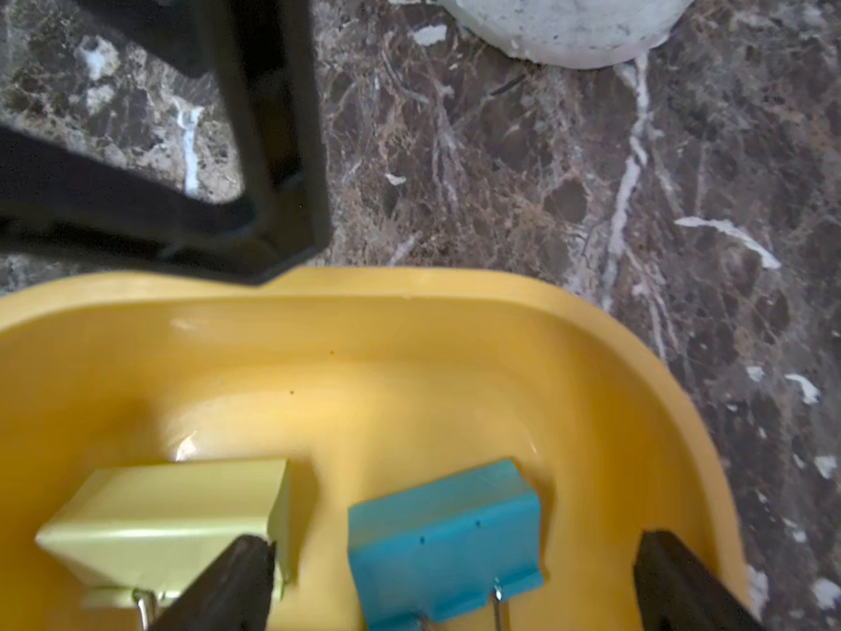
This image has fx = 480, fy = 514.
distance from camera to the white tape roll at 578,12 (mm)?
184 mm.
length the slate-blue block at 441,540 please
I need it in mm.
51 mm.
